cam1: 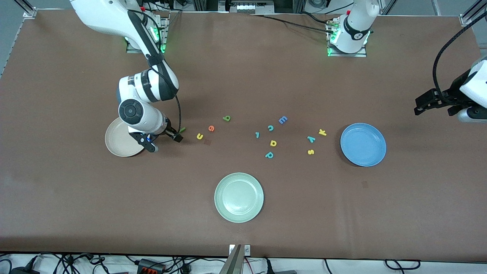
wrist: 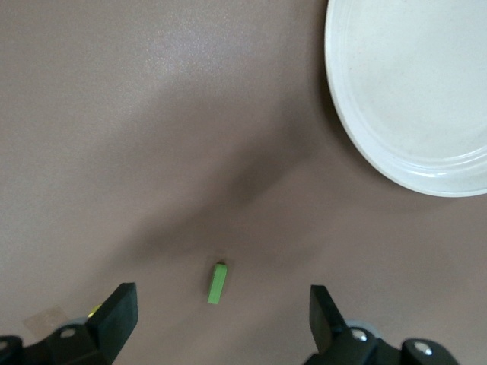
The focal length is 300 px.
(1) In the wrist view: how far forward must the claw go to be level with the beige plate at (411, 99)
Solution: approx. 39 mm
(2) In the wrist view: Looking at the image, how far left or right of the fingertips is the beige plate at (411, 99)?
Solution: right 120 mm
